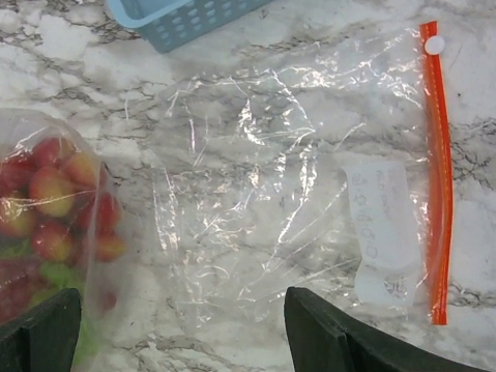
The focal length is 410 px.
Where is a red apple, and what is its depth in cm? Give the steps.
Location: (50, 189)
Edge pixels: (30, 181), (73, 203)
Size in pixels = √((73 − 30)² + (203 − 181)²) = 48 px
True size ≈ 3.5 cm
Depth = focal length × true size ÷ size in pixels = 410 × 3.5 ÷ 48 = 29.9 cm
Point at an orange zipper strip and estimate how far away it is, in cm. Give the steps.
Location: (441, 197)
Edge pixels: (434, 22), (442, 324)
Size in pixels = √((442 − 434)² + (324 − 22)²) = 302 px
True size ≈ 26.9 cm
Depth = focal length × true size ÷ size in pixels = 410 × 26.9 ÷ 302 = 36.5 cm
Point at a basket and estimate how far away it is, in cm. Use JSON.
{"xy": [168, 20], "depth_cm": 33.1}
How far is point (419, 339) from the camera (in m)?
0.386
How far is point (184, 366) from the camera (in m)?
0.421
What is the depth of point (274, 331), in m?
0.405
